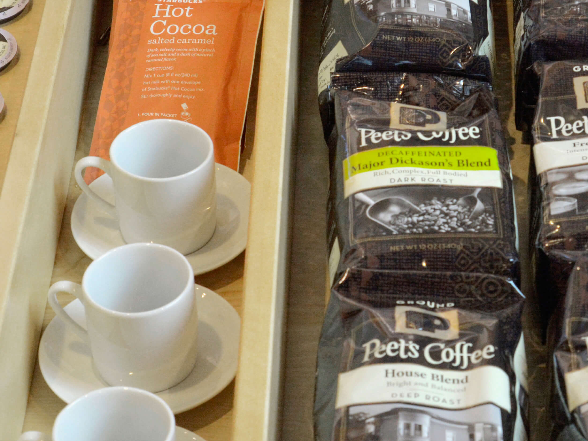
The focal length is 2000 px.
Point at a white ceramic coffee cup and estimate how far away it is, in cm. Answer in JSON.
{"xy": [108, 429], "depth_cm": 91.1}
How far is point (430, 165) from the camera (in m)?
0.994
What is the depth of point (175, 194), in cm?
98.1
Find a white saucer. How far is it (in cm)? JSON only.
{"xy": [181, 396], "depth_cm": 95.6}
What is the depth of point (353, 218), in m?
0.981
